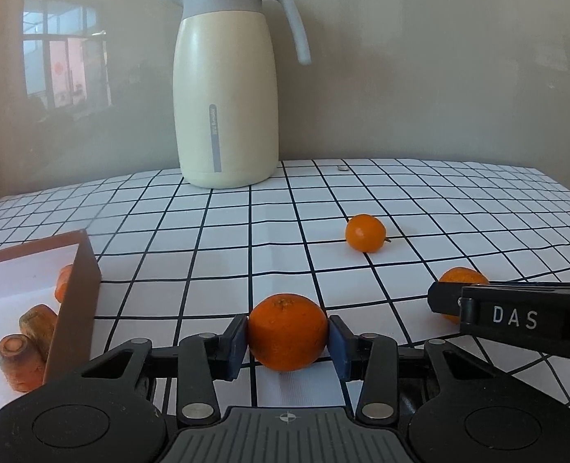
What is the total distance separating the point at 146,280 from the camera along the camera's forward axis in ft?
0.715

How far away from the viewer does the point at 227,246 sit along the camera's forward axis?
0.259 meters

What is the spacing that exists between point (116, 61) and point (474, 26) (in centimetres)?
60.1

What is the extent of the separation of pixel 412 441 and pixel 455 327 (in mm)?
153

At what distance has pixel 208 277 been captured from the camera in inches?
8.80

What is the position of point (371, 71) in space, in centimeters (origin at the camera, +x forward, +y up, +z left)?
(41.7, 25.1, -13.3)

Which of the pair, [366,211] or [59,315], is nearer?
[59,315]

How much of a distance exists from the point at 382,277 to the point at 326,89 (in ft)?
1.065

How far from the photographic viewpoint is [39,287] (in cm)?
19.0

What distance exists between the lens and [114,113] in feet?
1.331

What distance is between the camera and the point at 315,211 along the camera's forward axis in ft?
1.027

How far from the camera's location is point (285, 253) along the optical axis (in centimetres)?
25.0

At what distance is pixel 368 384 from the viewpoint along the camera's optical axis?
0.228 feet

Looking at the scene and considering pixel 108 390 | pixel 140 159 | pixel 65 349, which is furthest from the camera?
pixel 140 159

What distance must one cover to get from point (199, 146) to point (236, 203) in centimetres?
8.2

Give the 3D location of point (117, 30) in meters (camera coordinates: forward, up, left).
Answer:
(0.342, 0.312, 0.255)

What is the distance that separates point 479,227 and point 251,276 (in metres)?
0.246

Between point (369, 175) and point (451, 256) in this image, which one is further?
point (369, 175)

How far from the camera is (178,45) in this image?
29.8cm

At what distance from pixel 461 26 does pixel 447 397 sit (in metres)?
0.575

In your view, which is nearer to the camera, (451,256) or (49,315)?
(49,315)

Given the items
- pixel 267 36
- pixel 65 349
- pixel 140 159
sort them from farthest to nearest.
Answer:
pixel 140 159
pixel 267 36
pixel 65 349

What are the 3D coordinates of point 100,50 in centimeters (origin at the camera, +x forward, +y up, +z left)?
(35.2, 28.7, 28.5)
